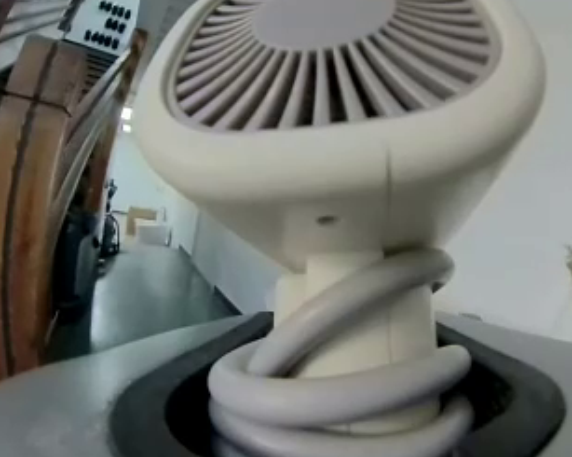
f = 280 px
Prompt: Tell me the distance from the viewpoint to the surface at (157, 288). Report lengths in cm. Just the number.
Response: 280.3

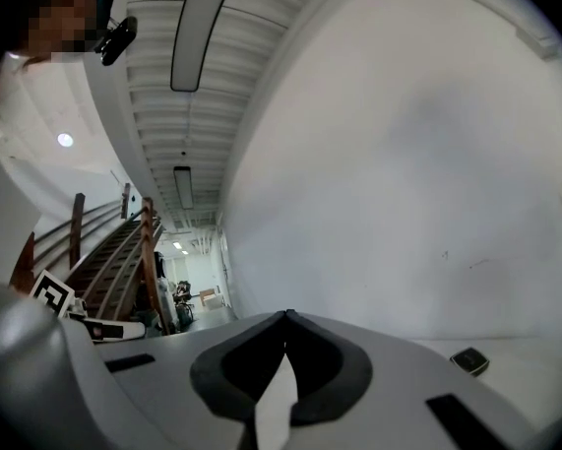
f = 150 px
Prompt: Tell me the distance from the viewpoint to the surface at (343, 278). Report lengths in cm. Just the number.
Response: 48.0

